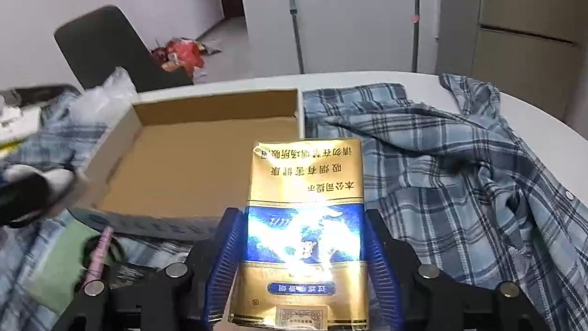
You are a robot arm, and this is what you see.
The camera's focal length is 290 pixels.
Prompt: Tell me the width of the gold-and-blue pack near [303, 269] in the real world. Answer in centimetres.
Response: Somewhere near 4.6 centimetres.

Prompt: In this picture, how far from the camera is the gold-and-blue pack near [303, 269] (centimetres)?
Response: Estimated at 10.3 centimetres.

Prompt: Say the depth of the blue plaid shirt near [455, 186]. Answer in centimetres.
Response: The depth is 24.7 centimetres.

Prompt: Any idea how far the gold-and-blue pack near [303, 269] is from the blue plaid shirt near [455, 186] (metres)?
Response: Somewhere around 0.208 metres.

